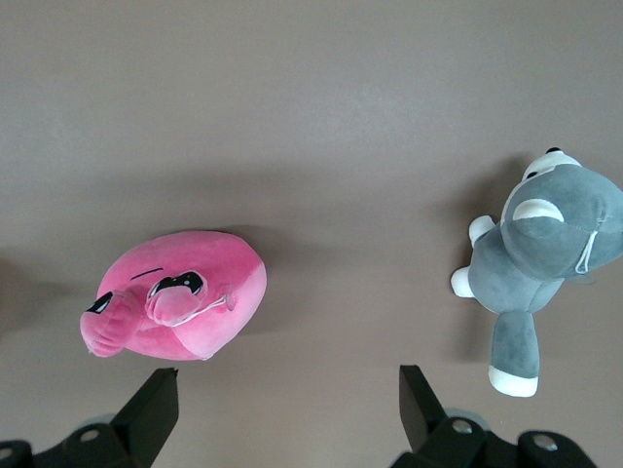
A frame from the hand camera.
<question>Which is nearest the camera out of the spot at 292,29 and the spot at 288,341?</question>
<answer>the spot at 292,29</answer>
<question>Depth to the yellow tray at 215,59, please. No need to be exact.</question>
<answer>This photo doesn't show any yellow tray.</answer>
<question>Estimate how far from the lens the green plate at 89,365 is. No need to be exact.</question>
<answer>This photo doesn't show any green plate.</answer>
